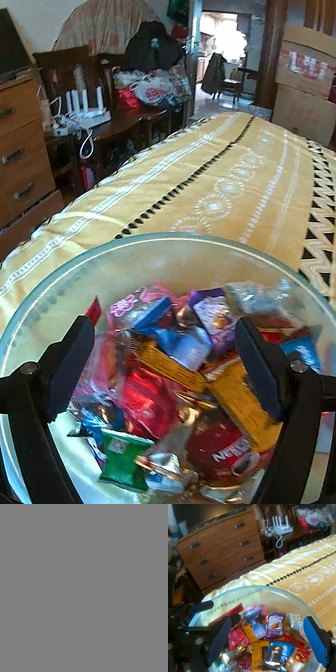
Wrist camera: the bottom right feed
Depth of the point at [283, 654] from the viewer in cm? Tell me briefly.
I'd say 17.8 cm.

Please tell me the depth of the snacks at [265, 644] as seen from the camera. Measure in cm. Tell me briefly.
I'd estimate 22.8 cm.

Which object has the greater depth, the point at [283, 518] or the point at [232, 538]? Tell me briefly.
The farther one is the point at [283, 518].

